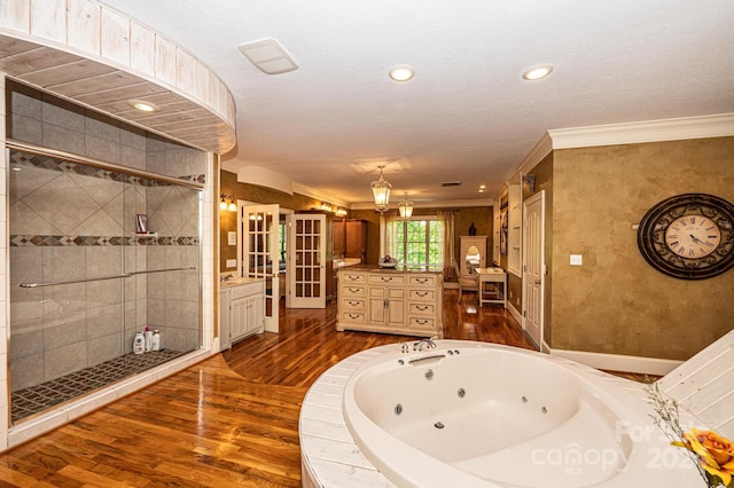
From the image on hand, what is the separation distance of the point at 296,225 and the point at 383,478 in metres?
5.40

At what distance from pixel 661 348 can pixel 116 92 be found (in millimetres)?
5115

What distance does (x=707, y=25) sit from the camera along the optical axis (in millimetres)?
1703

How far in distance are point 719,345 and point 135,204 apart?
4.95 m

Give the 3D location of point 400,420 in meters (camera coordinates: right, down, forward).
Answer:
(0.24, 1.26, 2.22)

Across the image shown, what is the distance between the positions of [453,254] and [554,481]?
730cm

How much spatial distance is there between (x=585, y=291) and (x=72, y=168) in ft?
16.9

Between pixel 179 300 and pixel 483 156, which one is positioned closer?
pixel 179 300

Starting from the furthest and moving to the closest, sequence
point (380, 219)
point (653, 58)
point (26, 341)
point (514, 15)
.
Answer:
point (380, 219) → point (26, 341) → point (653, 58) → point (514, 15)

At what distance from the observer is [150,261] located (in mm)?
3471

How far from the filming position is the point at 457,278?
852 cm

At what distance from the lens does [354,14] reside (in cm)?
162

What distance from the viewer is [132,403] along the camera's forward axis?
2.36 meters

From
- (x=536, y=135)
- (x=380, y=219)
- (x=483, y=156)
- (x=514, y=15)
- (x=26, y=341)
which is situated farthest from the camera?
(x=380, y=219)

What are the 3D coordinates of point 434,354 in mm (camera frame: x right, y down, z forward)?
(509, 840, 2363)

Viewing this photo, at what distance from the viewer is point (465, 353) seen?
2.45m

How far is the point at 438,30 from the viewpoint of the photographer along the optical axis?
175 cm

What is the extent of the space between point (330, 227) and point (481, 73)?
4.90 m

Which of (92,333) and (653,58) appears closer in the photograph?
(653,58)

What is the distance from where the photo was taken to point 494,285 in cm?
707

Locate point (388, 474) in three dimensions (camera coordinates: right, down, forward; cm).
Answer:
(8, 88, 118)

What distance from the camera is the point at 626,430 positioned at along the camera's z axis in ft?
4.92

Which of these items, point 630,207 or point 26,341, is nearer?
point 26,341
